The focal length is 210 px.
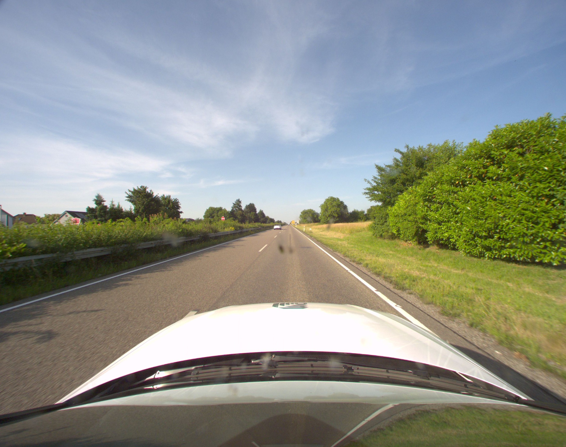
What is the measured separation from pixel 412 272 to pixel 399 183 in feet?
35.9

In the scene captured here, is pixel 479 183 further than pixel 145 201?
No

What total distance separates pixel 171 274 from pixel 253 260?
122 inches

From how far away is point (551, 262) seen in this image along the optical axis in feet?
19.1

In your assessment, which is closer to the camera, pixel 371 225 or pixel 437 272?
pixel 437 272

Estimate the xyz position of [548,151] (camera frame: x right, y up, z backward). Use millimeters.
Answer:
(7172, 1922, -5803)

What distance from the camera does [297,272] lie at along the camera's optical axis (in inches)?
263

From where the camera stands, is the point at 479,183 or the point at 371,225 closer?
the point at 479,183

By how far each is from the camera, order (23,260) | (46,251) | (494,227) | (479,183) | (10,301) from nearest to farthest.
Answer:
(10,301)
(23,260)
(46,251)
(494,227)
(479,183)

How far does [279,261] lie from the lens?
871 cm

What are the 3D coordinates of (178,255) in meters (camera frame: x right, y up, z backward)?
(-5.46, -1.67, -10.64)

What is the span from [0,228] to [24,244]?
2.99 m

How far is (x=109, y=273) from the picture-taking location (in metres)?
6.82

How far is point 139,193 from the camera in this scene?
3729cm

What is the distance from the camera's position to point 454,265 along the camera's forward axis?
740 cm

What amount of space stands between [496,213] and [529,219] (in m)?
0.77

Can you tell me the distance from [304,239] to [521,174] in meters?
15.4

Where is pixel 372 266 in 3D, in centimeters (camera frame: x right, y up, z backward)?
(307, -156, -759)

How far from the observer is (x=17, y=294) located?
4663 mm

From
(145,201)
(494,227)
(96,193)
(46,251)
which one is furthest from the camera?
(145,201)

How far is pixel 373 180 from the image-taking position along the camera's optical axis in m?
17.8

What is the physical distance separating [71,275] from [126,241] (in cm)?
254

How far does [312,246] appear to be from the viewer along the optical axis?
14016 millimetres
